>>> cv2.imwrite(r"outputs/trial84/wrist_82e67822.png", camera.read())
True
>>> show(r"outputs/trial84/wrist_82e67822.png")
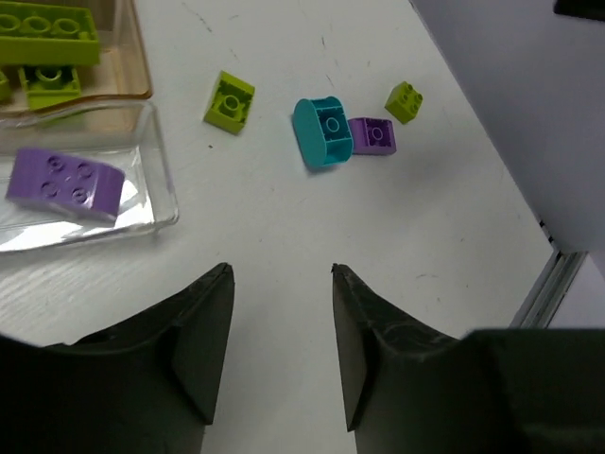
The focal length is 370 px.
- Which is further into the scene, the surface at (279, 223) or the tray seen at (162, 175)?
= surface at (279, 223)
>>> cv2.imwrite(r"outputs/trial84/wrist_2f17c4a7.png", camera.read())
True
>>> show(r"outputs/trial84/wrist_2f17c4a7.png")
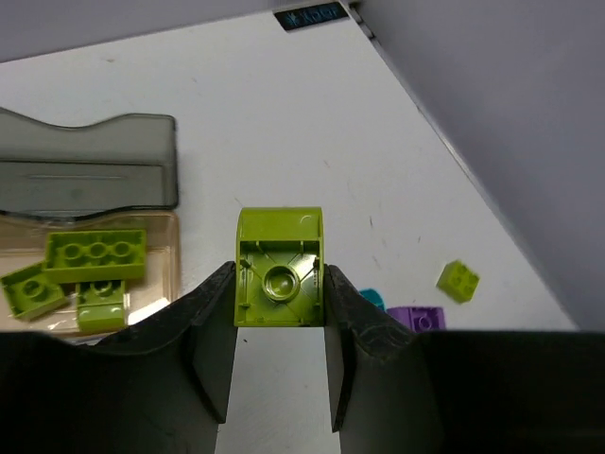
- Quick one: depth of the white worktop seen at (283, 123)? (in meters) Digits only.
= 0.407
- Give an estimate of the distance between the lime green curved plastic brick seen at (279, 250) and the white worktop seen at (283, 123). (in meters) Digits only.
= 0.291
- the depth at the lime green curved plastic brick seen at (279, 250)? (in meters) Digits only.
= 0.145
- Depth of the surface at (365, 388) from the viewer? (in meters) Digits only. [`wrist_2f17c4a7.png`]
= 0.060
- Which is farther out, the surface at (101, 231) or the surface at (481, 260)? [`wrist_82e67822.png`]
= surface at (481, 260)
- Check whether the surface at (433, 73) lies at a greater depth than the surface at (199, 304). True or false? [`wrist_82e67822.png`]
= true
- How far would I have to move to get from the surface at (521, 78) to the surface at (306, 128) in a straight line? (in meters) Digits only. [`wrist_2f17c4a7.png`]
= 0.256
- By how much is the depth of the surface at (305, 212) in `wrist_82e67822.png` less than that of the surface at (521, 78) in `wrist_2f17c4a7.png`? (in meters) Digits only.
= 0.073
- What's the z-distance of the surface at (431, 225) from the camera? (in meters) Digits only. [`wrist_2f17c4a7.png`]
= 0.422
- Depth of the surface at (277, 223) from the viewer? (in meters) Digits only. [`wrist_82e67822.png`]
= 0.334
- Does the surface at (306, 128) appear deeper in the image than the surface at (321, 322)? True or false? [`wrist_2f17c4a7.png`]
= true
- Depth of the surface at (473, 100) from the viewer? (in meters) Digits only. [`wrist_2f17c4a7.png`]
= 0.477
